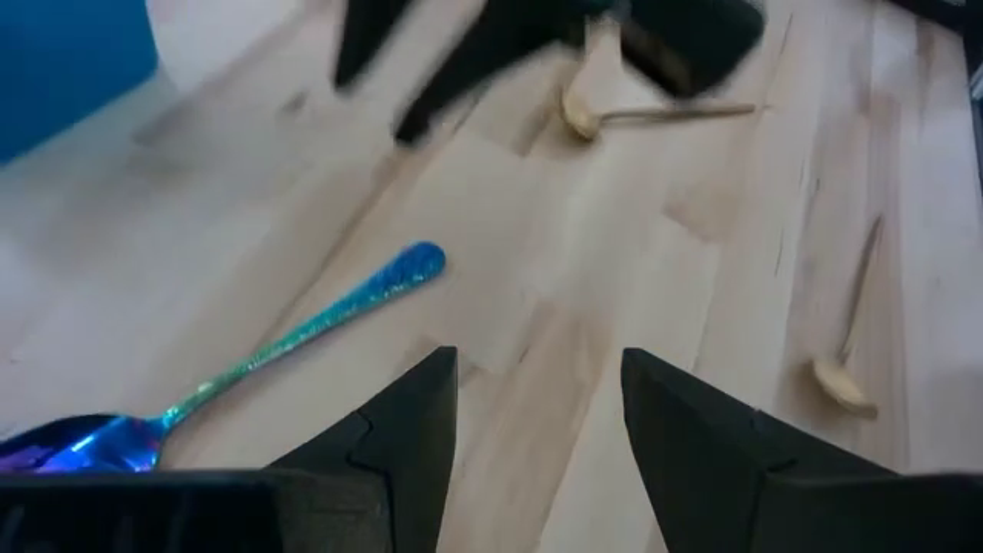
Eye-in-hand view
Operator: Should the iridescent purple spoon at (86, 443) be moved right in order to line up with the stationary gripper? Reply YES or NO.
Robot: YES
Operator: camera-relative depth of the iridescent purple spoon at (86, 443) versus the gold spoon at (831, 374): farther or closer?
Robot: closer
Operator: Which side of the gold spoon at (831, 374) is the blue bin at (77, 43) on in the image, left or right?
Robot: left
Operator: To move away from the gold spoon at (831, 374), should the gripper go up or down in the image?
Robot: up
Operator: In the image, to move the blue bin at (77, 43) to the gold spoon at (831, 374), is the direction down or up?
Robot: down
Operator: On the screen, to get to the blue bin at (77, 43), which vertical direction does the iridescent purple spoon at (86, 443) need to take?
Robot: up
